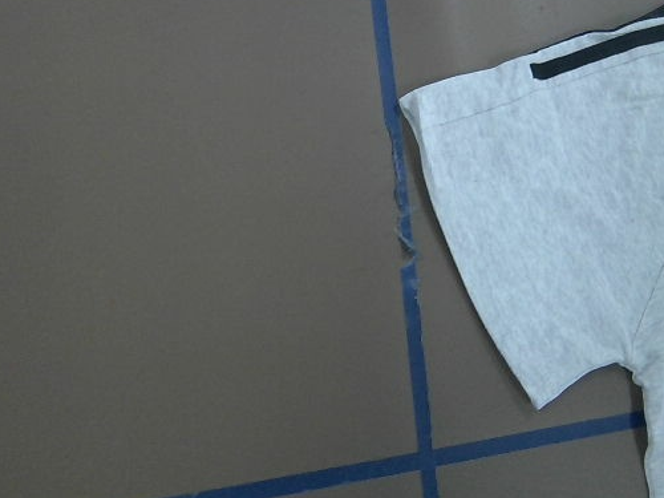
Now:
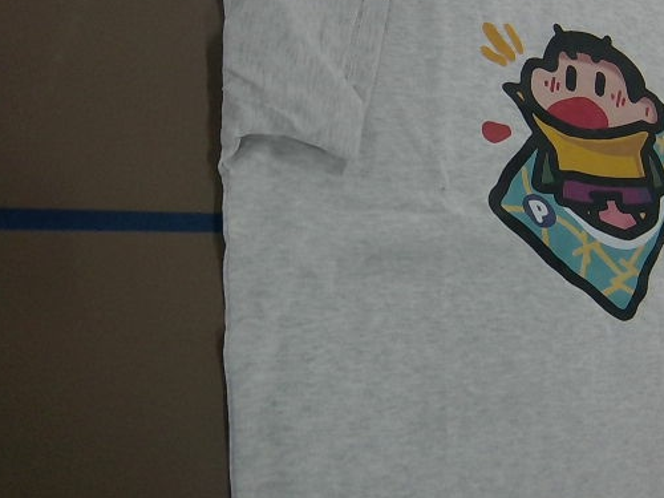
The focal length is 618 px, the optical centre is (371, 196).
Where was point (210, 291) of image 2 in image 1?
[635, 478]
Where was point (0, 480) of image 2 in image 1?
out of view
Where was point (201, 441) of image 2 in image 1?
out of view
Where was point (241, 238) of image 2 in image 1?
[650, 432]
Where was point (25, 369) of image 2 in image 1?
out of view
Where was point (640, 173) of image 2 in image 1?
out of view
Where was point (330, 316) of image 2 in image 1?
out of view
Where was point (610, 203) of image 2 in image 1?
out of view
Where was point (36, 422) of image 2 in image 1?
out of view
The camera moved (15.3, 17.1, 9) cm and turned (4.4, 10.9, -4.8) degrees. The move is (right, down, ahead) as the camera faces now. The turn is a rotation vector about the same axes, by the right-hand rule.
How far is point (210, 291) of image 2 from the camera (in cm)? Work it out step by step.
In image 1: (635, 478)
Lens distortion: small
Corrected for the turn = (635, 478) rotated by (-4.4, -10.9, 4.8) degrees = (487, 535)
Shift in x = 487 - 210 = 277 px
Pixels from centre = 487 - 371 = 116 px
Depth = (focal length * move right - pixels from centre * move ahead) / shift = (618 * 15.3 - 116 * 9) / 277 = (9455.4 - 1044) / 277 = 8411.4 / 277 = 30.4 cm
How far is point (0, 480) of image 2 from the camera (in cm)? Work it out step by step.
In image 1: out of view, so can't triangulate
Estimated depth ≈ 25.1 cm
